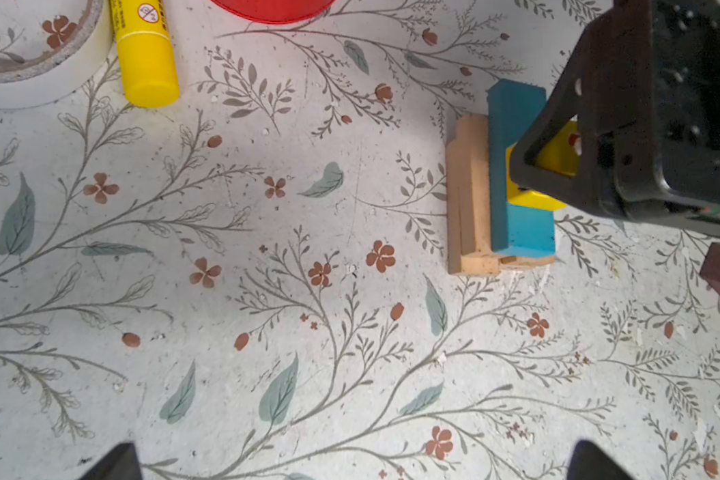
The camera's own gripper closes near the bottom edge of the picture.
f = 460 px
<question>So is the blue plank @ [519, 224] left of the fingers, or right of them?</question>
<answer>right</answer>
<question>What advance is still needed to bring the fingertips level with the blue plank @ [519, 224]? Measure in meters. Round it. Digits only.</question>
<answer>0.14</answer>
